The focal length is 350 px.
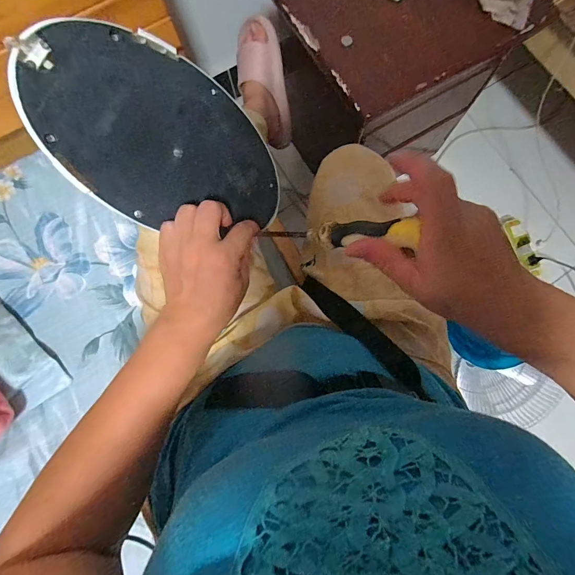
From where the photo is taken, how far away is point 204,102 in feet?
0.987

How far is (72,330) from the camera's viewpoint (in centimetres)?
58.7

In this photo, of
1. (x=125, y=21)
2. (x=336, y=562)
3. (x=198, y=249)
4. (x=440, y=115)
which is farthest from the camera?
(x=440, y=115)

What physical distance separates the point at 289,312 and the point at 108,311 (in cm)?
33.3

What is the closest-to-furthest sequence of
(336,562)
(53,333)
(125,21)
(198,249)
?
1. (336,562)
2. (198,249)
3. (125,21)
4. (53,333)

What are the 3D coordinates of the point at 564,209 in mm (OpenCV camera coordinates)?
(753, -216, 902)

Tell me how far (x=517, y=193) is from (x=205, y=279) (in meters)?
1.027

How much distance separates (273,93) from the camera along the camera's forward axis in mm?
683

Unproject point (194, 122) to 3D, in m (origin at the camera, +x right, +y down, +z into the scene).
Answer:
(-0.083, -0.148, 0.302)

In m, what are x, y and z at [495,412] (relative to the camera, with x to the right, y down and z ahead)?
(0.504, 0.296, 0.844)

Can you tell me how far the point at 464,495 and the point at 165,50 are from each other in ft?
1.205

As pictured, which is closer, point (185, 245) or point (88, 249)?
point (185, 245)

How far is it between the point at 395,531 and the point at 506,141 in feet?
3.539

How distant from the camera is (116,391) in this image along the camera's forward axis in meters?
0.296

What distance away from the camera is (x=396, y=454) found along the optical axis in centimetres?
20.6

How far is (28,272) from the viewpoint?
0.598 metres

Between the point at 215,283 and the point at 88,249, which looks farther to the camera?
the point at 88,249

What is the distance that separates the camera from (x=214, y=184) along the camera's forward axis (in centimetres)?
33.1

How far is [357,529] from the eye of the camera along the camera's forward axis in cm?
18.0

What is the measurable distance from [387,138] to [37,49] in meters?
0.814

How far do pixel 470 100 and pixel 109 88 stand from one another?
79.9 cm

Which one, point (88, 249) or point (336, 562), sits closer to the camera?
point (336, 562)

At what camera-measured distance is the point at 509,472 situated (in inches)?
8.12
